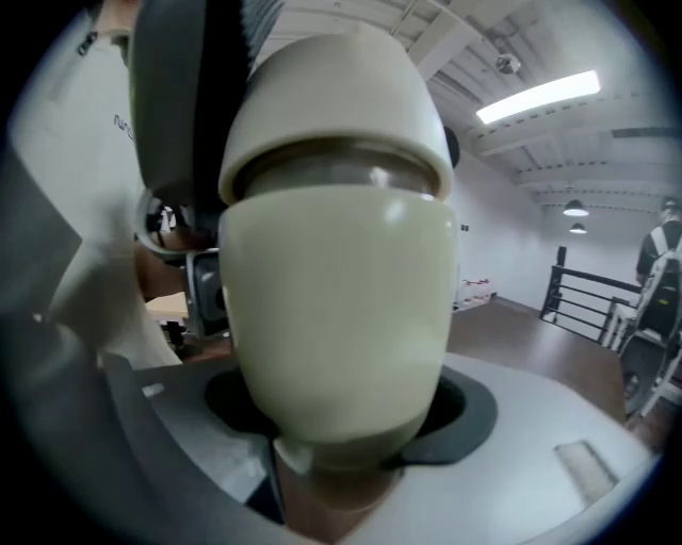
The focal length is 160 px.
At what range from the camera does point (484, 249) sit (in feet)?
7.317

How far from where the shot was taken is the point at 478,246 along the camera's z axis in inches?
85.73

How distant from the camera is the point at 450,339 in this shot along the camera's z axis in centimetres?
48.6

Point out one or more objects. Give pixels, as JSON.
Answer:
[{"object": "domed lid", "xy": [336, 101]}]
